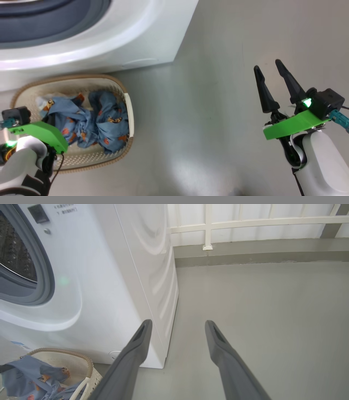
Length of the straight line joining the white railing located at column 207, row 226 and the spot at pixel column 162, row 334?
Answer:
Roughly 28.8 inches.
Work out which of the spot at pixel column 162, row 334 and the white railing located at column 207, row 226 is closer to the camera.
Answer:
The spot at pixel column 162, row 334 is closer.
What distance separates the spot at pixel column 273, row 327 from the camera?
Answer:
18.8 inches.
